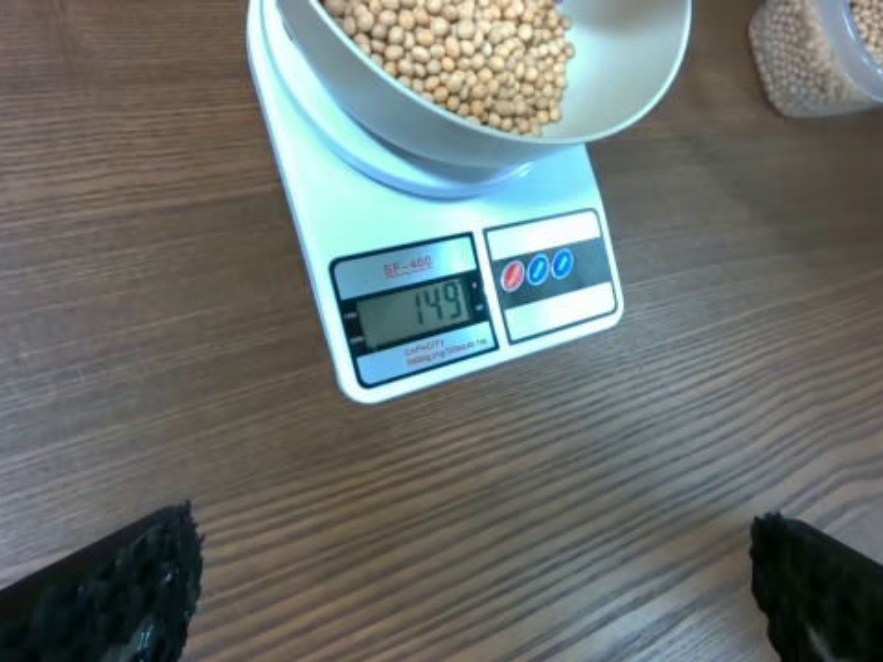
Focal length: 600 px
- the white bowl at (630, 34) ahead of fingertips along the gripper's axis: 0.219 m.
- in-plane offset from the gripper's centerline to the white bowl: Right: 0.061 m / up: 0.075 m.
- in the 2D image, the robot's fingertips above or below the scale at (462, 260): Below.
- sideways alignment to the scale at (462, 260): Left: 0.013 m.
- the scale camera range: 0.270 m.
